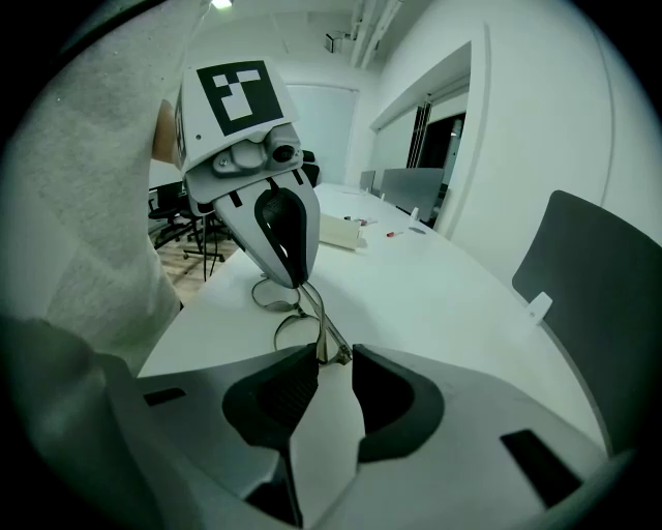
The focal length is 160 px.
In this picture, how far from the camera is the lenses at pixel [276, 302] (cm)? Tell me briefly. Looking through the camera, the lenses at pixel [276, 302] is about 17.2 centimetres away.
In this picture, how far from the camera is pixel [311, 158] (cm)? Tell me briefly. Looking through the camera, pixel [311, 158] is about 214.6 centimetres away.
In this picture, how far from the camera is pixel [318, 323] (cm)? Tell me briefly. Looking through the camera, pixel [318, 323] is about 15.7 centimetres away.
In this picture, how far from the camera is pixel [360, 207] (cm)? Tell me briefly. Looking through the camera, pixel [360, 207] is about 73.2 centimetres away.
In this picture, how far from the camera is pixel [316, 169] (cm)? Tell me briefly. Looking through the camera, pixel [316, 169] is about 223.7 centimetres away.
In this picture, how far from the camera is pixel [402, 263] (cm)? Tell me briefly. Looking through the camera, pixel [402, 263] is about 29.6 centimetres away.
